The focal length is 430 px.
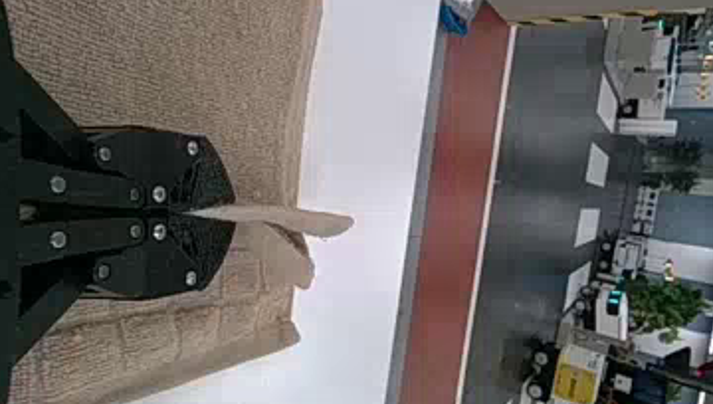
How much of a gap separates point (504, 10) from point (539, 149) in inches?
67.69

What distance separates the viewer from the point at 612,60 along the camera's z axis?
18.803 ft

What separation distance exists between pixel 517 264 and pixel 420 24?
12.392 ft

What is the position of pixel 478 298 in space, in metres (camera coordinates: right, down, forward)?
(0.908, 0.715, 3.143)

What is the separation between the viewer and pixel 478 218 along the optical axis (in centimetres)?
294.2

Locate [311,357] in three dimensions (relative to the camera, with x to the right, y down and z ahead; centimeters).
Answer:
(-3.5, 12.4, 34.3)

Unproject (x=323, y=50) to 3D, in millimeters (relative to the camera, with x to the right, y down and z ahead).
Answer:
(-22, -105, 301)

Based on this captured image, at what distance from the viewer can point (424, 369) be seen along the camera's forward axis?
2.655 metres

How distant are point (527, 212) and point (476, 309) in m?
1.185

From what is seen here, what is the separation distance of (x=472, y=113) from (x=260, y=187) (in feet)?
8.315

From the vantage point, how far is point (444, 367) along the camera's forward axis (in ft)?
9.422

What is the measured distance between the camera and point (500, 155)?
121.38 inches

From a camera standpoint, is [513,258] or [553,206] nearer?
[513,258]

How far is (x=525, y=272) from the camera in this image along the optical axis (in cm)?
405.2

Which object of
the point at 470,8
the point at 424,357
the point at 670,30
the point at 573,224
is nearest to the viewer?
the point at 470,8

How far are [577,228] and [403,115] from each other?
20.395 feet

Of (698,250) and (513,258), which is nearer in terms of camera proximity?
(513,258)

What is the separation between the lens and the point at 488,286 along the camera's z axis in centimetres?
326.1

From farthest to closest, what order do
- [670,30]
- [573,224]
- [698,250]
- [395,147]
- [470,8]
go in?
[698,250] > [670,30] > [573,224] > [470,8] > [395,147]

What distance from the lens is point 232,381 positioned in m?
0.281

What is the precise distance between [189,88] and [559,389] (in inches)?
202.91

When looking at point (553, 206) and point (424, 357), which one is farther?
point (553, 206)

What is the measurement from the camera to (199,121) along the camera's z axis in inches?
9.16
